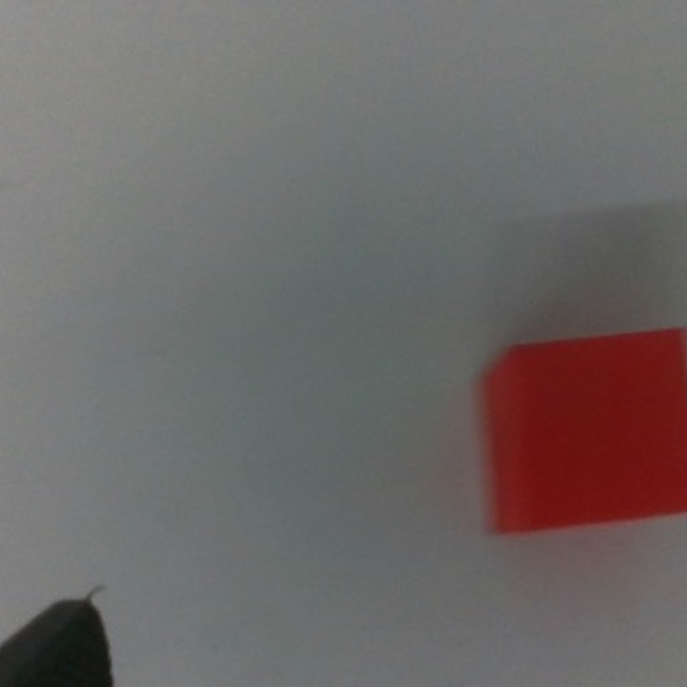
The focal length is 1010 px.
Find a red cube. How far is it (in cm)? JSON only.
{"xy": [596, 444], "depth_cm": 26.0}
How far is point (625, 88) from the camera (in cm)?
32.8
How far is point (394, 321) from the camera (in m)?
0.314
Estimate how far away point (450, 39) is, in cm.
32.7
